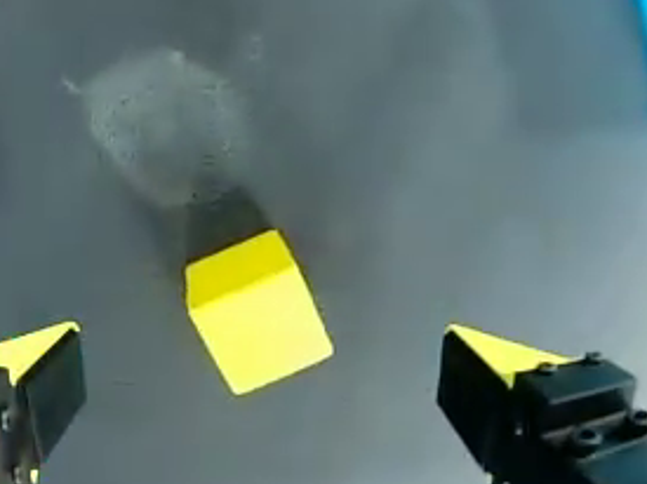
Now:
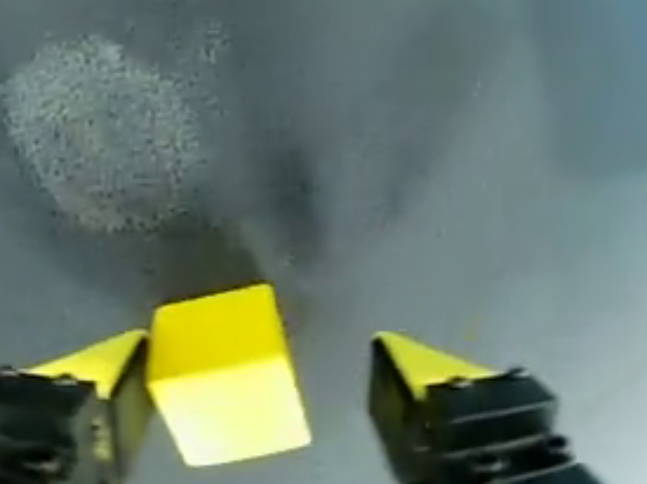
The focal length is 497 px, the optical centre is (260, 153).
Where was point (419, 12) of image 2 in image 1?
[403, 19]
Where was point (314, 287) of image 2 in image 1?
[340, 241]
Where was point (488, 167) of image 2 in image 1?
[465, 135]
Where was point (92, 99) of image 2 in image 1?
[163, 97]
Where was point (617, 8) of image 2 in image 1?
[556, 3]
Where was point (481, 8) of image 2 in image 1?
[449, 12]
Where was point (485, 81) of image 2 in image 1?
[457, 68]
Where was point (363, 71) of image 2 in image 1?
[365, 66]
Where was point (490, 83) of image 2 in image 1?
[460, 69]
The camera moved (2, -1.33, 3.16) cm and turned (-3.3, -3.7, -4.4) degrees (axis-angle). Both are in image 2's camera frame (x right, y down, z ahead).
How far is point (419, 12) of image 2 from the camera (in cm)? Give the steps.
In image 1: (403, 19)
Lens distortion: too large to triangulate
Estimated depth ≈ 11.0 cm
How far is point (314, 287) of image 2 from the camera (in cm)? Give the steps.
In image 1: (340, 241)
Lens distortion: small
Without the rotation = (340, 241) rotated by (3.3, 3.7, 4.4) degrees = (366, 220)
Shift in y = 220 - 287 = -67 px
Pixels from centre = 220 - 153 = 67 px
Depth = (focal length · move down - pixels from centre · move ahead) / shift = (497 · (-1.33) - 67 · 3.16) / (-67) = (-661.01 - 211.72) / (-67) = -872.73 / (-67) = 13.0 cm
